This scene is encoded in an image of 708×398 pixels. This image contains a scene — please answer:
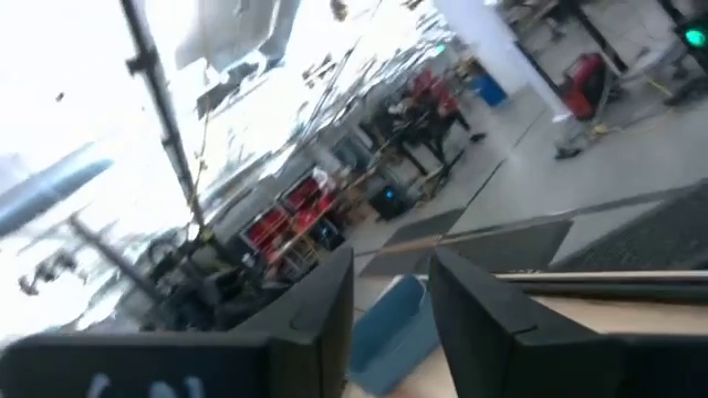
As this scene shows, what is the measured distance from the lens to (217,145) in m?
4.052

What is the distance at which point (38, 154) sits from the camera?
295.8 cm

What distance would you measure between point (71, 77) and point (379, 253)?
347.7 cm

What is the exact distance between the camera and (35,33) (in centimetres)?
237.7

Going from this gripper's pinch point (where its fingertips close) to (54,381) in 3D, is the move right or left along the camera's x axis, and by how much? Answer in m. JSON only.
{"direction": "left", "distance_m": 0.042}

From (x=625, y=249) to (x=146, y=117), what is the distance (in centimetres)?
383.4

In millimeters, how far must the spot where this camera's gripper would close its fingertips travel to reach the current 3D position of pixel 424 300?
498

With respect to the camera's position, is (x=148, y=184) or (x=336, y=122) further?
(x=336, y=122)

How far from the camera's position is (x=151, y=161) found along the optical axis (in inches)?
147.49

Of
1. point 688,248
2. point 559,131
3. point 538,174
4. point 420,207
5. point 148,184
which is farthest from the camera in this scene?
point 420,207

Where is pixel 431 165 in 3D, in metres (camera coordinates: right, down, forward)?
(0.950, -0.501, 4.652)

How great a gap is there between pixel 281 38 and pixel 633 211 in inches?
135.97

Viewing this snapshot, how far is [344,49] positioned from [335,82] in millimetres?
382

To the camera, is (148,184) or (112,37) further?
(148,184)

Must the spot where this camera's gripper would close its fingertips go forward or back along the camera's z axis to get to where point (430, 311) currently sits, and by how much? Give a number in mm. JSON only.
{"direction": "forward", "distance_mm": 461}

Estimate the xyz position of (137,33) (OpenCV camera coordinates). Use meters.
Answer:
(-1.740, -1.344, 2.806)

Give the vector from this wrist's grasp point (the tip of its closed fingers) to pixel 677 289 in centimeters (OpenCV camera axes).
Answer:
(29.8, 6.4, 23.5)

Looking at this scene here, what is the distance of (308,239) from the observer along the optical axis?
4.490m

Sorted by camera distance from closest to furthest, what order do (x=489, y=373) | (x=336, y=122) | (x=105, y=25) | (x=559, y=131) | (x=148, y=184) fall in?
(x=489, y=373) < (x=105, y=25) < (x=559, y=131) < (x=148, y=184) < (x=336, y=122)

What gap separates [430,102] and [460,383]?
461.6 cm

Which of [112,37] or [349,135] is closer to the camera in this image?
[112,37]

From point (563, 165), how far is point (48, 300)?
503.2 centimetres

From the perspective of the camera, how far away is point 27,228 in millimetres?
3329

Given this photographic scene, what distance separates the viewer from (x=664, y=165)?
210.7cm

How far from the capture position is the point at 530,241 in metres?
2.549

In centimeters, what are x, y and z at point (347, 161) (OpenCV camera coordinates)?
(-13.4, -53.8, 460.9)

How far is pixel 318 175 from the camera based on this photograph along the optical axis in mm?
4574
